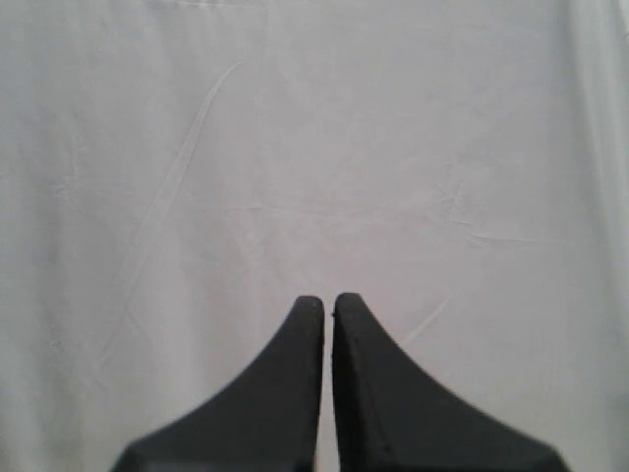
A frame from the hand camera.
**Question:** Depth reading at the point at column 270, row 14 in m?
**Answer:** 0.81

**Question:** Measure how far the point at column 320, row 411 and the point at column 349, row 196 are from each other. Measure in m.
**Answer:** 0.34

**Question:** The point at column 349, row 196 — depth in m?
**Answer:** 0.78

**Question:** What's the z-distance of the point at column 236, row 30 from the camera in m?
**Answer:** 0.81

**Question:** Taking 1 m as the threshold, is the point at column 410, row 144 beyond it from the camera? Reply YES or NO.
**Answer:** NO

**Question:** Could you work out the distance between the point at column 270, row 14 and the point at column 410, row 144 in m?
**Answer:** 0.32

